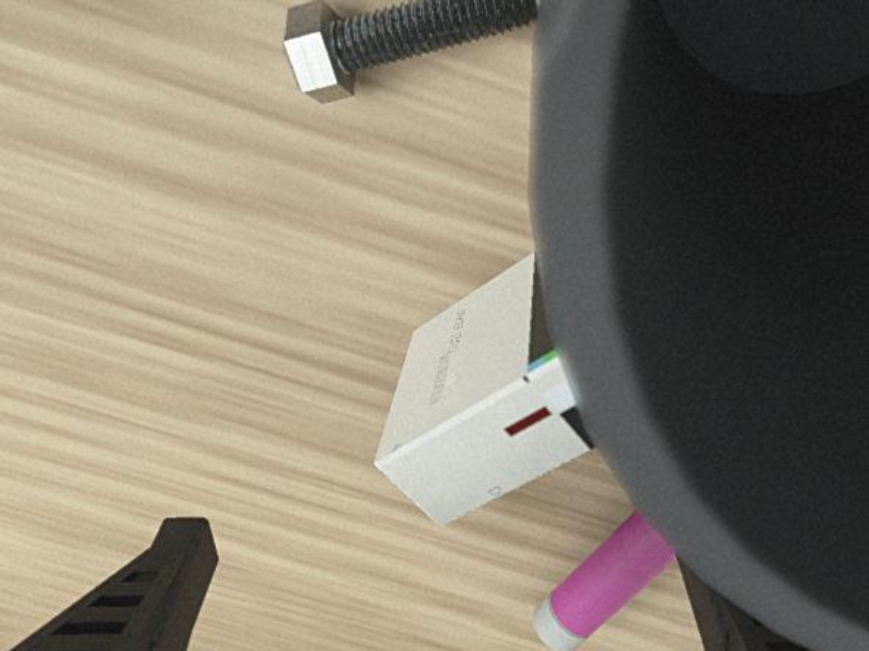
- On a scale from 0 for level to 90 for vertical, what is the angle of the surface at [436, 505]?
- 0°
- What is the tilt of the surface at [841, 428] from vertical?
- 7°
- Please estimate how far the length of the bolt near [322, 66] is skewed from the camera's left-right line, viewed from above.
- 16°
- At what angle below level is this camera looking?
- 58°
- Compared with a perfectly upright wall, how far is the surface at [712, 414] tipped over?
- 7°
